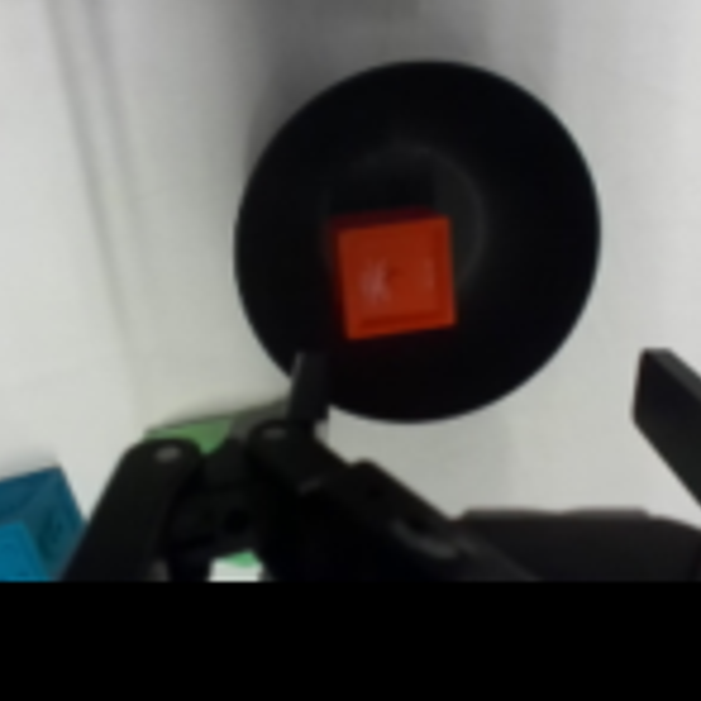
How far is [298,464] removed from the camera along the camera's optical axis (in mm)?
106

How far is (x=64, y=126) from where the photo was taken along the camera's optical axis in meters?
0.290

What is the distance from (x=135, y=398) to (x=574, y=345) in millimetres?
265

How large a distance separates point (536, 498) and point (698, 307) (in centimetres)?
16.1

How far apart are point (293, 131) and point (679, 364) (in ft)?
0.602

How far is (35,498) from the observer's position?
13.32 inches

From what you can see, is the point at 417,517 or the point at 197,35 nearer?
the point at 417,517

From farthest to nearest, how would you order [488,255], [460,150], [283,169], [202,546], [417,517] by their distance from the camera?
[488,255] > [460,150] > [283,169] > [202,546] > [417,517]

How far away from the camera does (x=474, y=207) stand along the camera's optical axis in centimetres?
31.1

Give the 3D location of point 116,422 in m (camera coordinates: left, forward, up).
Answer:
(0.136, 0.353, -0.041)

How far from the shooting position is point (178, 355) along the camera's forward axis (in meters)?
0.340

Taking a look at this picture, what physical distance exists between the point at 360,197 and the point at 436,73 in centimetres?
8.2

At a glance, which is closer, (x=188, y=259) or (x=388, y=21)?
(x=388, y=21)

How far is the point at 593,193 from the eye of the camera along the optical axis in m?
0.258

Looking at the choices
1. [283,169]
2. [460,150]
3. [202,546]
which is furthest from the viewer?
[460,150]

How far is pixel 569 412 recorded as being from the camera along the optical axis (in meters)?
0.370

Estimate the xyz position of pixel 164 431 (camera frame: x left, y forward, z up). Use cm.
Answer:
(10.9, 35.4, -4.6)

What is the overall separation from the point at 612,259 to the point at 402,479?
0.188m

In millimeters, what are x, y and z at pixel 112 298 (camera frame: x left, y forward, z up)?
(131, 325, 30)

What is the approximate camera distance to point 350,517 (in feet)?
0.286

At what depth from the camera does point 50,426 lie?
0.352 meters

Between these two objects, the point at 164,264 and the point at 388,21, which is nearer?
the point at 388,21

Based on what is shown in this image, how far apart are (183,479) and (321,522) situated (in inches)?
1.06
